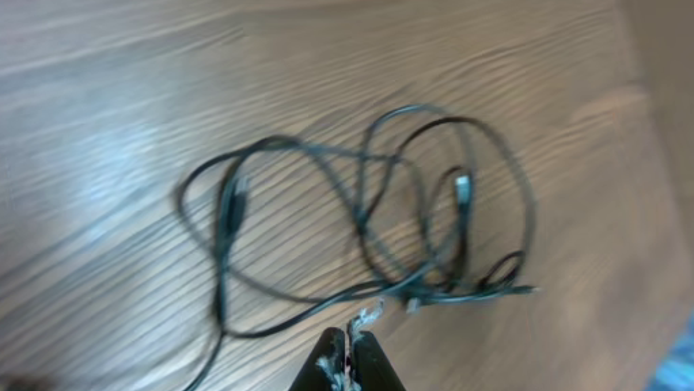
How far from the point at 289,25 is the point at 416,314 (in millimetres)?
289

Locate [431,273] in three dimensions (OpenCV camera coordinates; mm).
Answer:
(84, 78, 441)

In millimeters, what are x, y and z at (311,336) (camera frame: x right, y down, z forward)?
(-29, 117, 366)

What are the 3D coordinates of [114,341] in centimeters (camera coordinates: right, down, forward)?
(-15.2, 9.6, 29.0)

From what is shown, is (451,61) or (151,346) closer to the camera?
(151,346)

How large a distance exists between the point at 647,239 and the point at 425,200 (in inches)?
18.75

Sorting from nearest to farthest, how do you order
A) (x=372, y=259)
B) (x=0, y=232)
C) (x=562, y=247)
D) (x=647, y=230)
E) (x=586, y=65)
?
(x=0, y=232)
(x=372, y=259)
(x=562, y=247)
(x=586, y=65)
(x=647, y=230)

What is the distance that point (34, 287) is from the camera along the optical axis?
0.883ft

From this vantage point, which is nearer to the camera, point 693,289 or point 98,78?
point 98,78

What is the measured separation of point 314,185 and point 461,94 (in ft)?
0.693

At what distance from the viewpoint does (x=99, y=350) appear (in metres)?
0.285

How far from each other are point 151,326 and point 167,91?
16.5cm

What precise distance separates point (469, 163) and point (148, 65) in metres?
0.326

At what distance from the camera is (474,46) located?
49.9 centimetres

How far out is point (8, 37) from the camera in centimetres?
27.0

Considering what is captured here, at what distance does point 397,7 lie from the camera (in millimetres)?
441

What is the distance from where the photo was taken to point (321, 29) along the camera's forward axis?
1.281 ft

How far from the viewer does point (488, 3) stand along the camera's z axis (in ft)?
1.699

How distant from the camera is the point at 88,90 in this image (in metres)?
0.291

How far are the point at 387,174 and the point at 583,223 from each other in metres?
0.338

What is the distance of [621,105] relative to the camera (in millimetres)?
675

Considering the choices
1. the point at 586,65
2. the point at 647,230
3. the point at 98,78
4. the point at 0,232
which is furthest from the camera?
the point at 647,230

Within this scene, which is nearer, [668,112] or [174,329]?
[174,329]
